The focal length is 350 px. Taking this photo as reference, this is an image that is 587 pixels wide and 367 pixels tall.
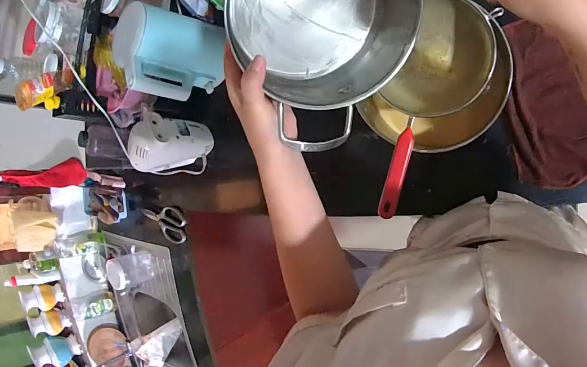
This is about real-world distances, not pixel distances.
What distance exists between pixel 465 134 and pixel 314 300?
317 millimetres

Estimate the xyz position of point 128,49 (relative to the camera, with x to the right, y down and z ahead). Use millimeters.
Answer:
(-326, -232, 569)

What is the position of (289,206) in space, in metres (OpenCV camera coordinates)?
(-0.005, 0.026, 0.387)

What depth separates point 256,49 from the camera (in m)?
0.391

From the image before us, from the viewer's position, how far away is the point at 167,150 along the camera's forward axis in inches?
28.11

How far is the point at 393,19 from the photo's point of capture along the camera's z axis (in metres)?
0.369

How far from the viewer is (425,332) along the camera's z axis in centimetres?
20.8

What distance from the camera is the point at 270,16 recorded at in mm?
376

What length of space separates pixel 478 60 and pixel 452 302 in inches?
13.31

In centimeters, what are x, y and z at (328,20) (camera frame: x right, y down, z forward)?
(3.7, -20.0, 39.5)

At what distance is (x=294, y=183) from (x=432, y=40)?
0.974ft

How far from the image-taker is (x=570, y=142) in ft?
1.361

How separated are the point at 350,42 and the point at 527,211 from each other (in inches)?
12.61

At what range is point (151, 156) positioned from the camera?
2.306ft

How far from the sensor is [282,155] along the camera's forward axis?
1.215 feet

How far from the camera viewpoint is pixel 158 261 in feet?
3.301
